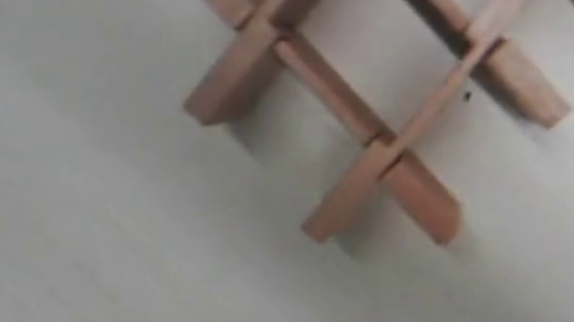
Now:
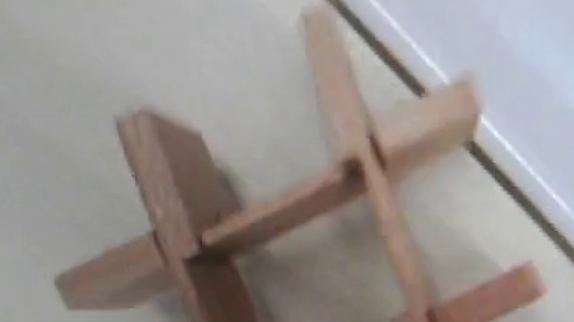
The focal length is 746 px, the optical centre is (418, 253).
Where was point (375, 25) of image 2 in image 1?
out of view
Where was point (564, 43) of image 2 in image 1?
out of view
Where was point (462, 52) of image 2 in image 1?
out of view
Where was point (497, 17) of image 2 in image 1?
out of view
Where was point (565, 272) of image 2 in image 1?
out of view
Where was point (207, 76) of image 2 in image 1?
out of view
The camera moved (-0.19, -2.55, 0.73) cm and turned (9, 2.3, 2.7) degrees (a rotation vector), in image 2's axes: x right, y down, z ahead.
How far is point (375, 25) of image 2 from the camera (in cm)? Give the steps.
In image 1: out of view, so can't triangulate
Estimated depth ≈ 15.7 cm
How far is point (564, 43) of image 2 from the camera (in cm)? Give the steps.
In image 1: out of view, so can't triangulate
Estimated depth ≈ 15.7 cm
